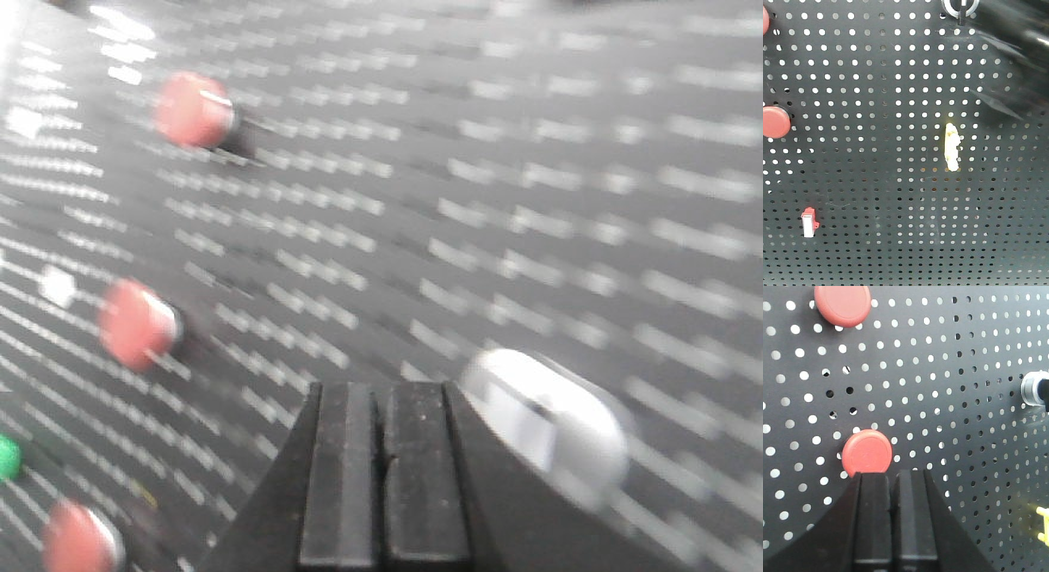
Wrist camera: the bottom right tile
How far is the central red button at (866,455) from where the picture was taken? 215 millimeters
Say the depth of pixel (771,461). 202 millimeters
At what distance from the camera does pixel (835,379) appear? 216 millimeters
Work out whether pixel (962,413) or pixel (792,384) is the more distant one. Pixel (962,413)
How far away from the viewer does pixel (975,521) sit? 313 millimeters
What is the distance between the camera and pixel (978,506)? 313 millimeters
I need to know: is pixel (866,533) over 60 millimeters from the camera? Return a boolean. True
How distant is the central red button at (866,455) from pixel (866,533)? 136 millimeters
